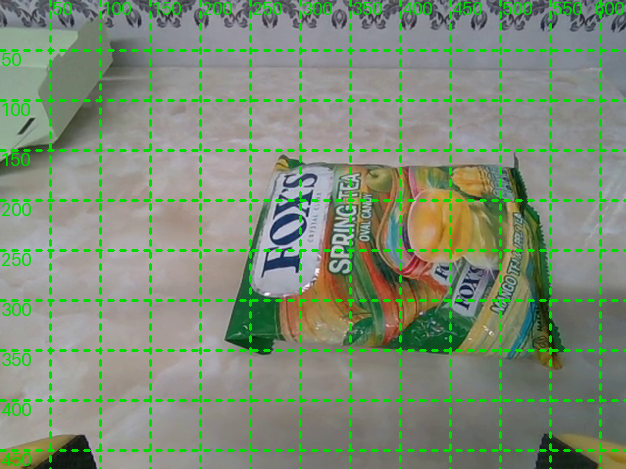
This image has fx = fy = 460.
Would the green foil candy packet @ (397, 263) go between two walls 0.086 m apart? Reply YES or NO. NO
